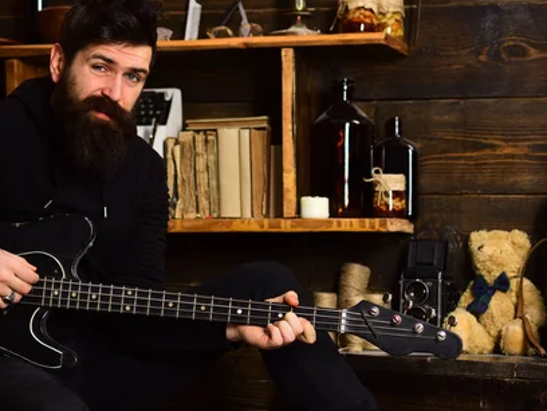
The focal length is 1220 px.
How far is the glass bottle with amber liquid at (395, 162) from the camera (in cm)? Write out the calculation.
Edge pixels: (395, 116), (395, 216)
True size ~ 25.6 cm
Size in pixels = 216 - 116 = 100 px
Depth = focal length * true size / size in pixels = 1220 * 25.6 / 100 = 312.3 cm
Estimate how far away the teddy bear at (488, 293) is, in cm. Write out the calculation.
Edge pixels: (492, 230), (492, 353)
True size ~ 29.8 cm
Size in pixels = 353 - 230 = 123 px
Depth = focal length * true size / size in pixels = 1220 * 29.8 / 123 = 295.6 cm
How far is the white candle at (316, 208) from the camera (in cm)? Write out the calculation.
Edge pixels: (299, 207), (329, 207)
True size ~ 7.2 cm
Size in pixels = 329 - 299 = 30 px
Depth = focal length * true size / size in pixels = 1220 * 7.2 / 30 = 292.8 cm
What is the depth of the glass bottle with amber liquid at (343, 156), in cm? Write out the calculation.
Edge pixels: (343, 78), (342, 217)
True size ~ 34.9 cm
Size in pixels = sqrt((343 - 342)**2 + (217 - 78)**2) = 139 px
Depth = focal length * true size / size in pixels = 1220 * 34.9 / 139 = 306.3 cm
